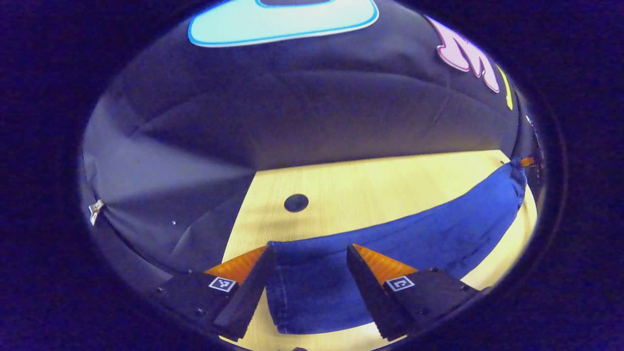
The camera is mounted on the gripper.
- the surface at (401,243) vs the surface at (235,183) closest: The surface at (401,243)
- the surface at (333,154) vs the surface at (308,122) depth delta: 3.8 inches
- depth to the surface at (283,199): 14.1 inches
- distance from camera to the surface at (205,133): 10.5 inches
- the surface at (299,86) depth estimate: 8.1 inches
